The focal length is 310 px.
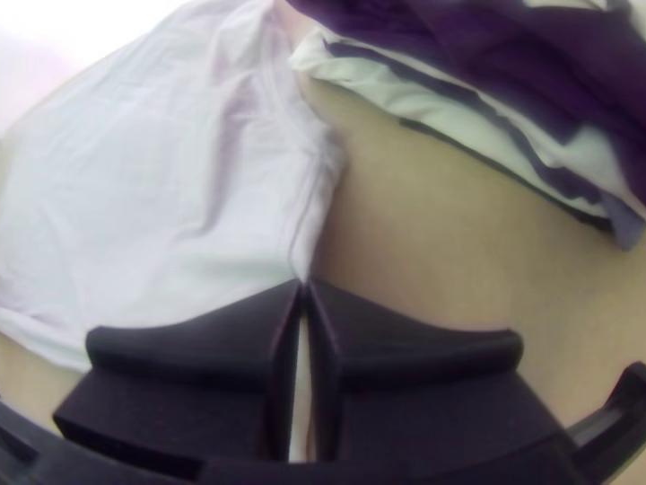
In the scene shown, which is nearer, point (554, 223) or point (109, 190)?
point (554, 223)

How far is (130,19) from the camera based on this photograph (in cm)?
40.9

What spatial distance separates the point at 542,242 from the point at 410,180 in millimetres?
113

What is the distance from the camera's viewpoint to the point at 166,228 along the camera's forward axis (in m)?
0.246

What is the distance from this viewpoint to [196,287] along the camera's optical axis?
0.738ft

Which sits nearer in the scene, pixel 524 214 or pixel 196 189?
pixel 524 214

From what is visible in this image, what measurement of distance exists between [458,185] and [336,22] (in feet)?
0.478

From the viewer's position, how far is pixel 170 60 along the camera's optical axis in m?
0.321

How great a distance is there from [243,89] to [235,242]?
16.1 cm

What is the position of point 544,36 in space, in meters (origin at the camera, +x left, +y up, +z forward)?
(-0.110, 0.094, 0.094)

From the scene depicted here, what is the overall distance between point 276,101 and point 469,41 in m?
0.186

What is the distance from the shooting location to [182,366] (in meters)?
0.038

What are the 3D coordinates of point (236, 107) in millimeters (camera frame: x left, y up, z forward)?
(83, 129, 268)

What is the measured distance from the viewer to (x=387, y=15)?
0.148 m

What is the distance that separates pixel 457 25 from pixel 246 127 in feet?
0.652

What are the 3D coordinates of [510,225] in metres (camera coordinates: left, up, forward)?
(-0.135, 0.008, 0.193)

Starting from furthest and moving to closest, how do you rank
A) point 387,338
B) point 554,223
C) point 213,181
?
point 213,181, point 554,223, point 387,338

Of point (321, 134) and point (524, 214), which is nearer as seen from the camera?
point (524, 214)

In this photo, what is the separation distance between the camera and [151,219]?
0.252 m

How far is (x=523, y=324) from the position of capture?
17.4cm

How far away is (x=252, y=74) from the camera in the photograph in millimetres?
277

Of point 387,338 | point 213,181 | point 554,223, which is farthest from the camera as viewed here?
point 213,181

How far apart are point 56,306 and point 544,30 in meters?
0.477
